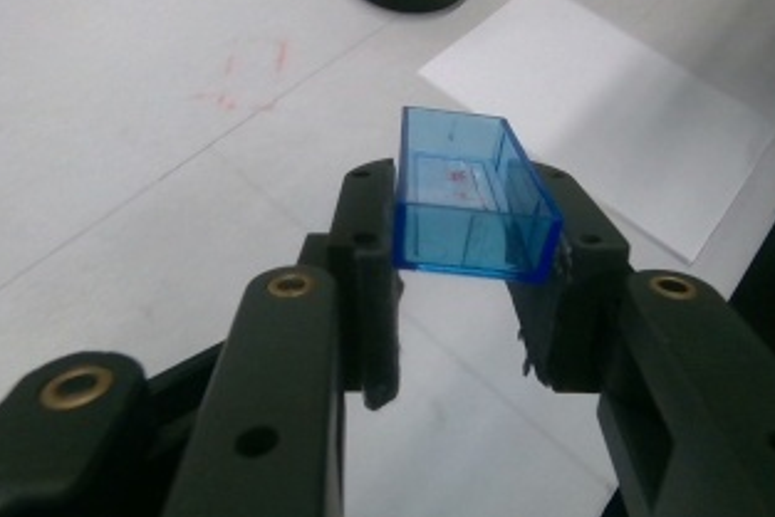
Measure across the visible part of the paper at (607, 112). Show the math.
Real size ≈ 14.6 cm
Opposite edges: (479, 28), (734, 195)
Apparent size = √((734 - 479)² + (195 - 28)²) = 305 px
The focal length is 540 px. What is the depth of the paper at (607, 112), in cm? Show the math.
Distance = focal length × real size / apparent size = 540 × 14.6 / 305 = 25.8 cm
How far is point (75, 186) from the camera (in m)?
0.21
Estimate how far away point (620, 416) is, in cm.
8.1
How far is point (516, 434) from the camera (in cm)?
18.0
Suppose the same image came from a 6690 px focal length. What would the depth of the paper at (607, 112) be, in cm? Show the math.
Distance = focal length × real size / apparent size = 6690 × 14.6 / 305 = 320.2 cm
